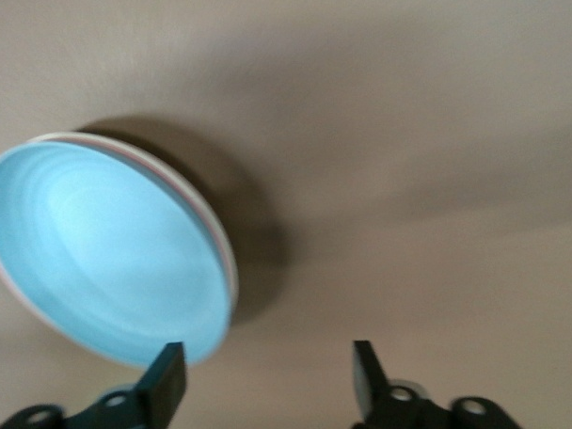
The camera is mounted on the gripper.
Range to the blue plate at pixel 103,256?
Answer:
roughly 28.8 centimeters
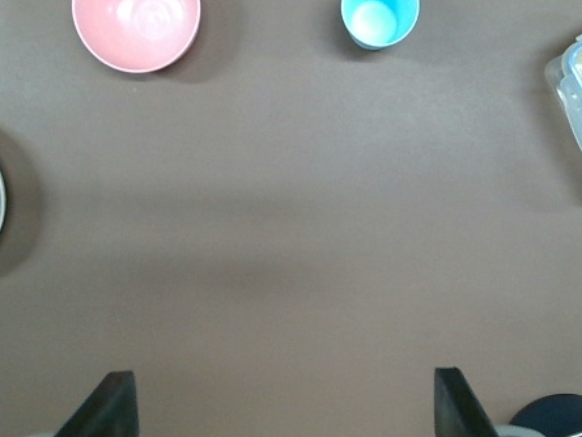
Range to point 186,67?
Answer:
roughly 57.3 centimeters
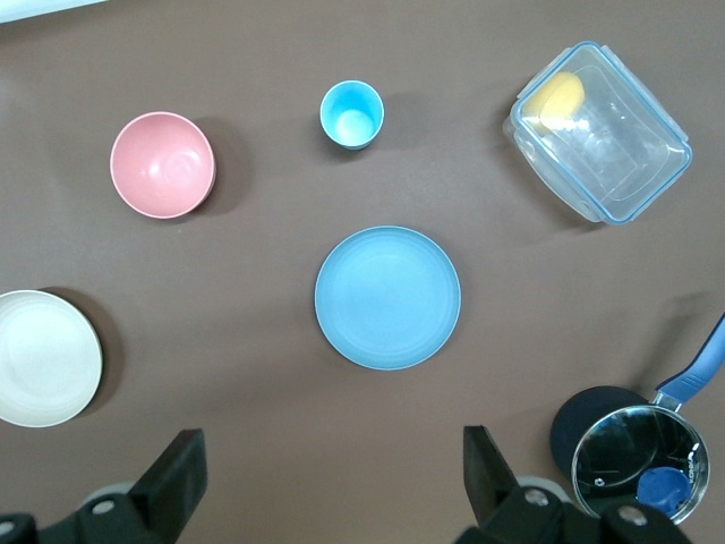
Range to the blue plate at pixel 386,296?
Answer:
roughly 61.4 centimeters
